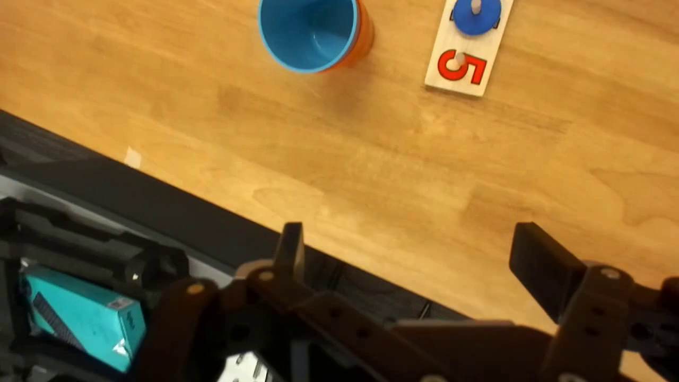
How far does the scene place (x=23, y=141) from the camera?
5.240 ft

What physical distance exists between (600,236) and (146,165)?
507 millimetres

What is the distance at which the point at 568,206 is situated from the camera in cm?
35.9

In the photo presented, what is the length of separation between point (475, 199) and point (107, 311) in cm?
76.5

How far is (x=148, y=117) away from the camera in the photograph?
473 millimetres

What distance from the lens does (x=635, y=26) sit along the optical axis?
0.311m

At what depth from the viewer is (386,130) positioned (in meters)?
0.392

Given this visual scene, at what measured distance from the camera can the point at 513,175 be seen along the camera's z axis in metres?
0.367

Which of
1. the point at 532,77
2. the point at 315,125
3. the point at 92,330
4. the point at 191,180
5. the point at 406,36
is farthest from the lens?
the point at 92,330

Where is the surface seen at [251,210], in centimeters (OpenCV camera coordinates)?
(-10.7, 2.1, 46.4)

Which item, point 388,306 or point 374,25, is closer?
point 374,25

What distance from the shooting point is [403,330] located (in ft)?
0.303

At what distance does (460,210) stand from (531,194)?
66 millimetres

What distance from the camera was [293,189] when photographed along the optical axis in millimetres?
440

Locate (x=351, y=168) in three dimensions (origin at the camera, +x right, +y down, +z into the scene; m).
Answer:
(0.012, -0.026, 0.414)

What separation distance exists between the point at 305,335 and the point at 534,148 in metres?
0.331

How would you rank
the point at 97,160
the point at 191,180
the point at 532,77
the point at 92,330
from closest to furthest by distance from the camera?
the point at 532,77
the point at 191,180
the point at 92,330
the point at 97,160

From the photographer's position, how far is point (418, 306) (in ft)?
4.315

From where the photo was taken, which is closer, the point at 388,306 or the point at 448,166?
the point at 448,166

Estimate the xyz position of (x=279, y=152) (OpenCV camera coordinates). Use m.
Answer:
(-0.068, -0.045, 0.433)

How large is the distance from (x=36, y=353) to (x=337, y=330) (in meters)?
1.240

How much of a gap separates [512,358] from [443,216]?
1.048 feet

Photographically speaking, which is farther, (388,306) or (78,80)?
(388,306)
